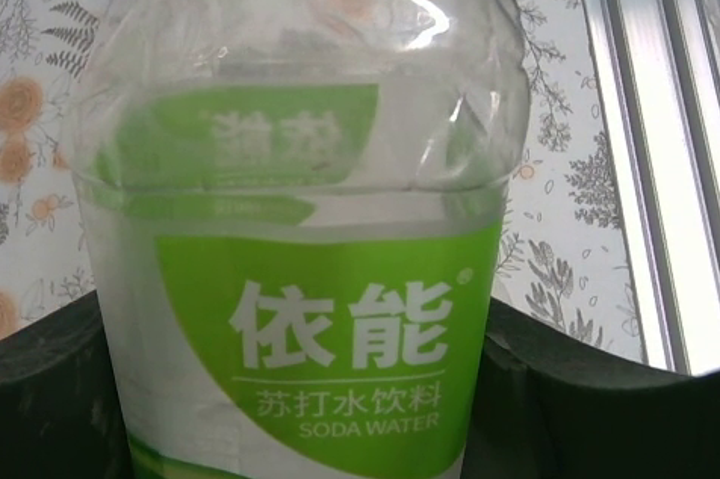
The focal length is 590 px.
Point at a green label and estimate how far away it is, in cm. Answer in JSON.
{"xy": [342, 345], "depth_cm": 7.0}
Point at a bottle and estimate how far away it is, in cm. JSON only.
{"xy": [251, 339], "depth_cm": 7.0}
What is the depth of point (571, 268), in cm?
31.4
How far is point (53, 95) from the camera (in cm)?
40.5
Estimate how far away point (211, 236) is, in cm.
6.6
